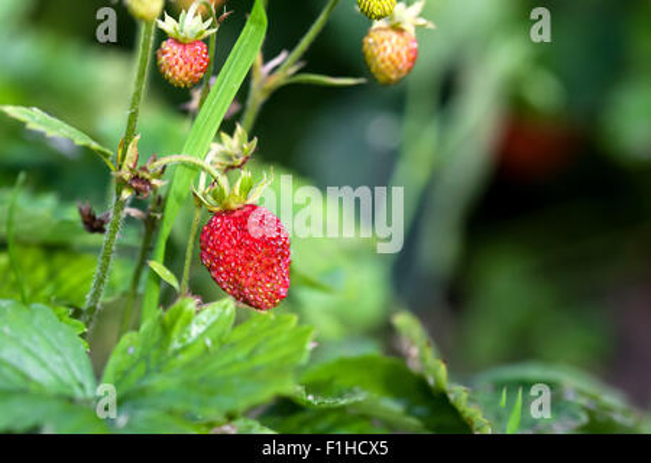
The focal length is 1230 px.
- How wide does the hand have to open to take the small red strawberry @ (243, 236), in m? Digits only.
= 0.013
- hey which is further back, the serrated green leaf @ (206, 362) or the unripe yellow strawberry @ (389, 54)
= unripe yellow strawberry
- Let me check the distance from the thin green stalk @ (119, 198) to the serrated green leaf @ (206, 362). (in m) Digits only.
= 0.028
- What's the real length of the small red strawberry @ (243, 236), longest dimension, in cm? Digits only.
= 2.7
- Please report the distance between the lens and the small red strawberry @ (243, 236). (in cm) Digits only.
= 18.8
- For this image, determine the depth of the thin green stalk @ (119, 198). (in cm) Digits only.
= 18.2
